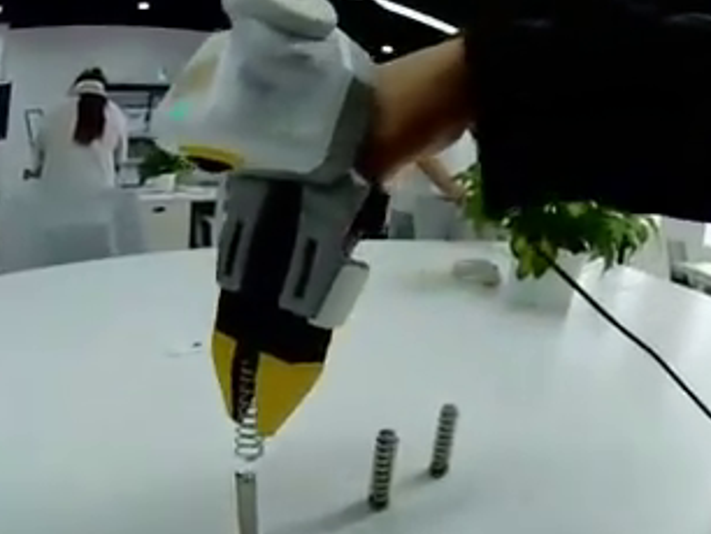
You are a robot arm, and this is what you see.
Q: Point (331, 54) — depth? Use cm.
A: 17.4
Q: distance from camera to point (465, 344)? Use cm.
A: 66.0
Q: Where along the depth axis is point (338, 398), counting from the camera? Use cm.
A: 47.1
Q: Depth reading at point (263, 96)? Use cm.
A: 16.8
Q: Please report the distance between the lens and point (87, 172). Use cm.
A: 207.7
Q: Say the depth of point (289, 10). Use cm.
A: 15.4
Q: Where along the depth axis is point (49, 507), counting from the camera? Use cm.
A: 26.5
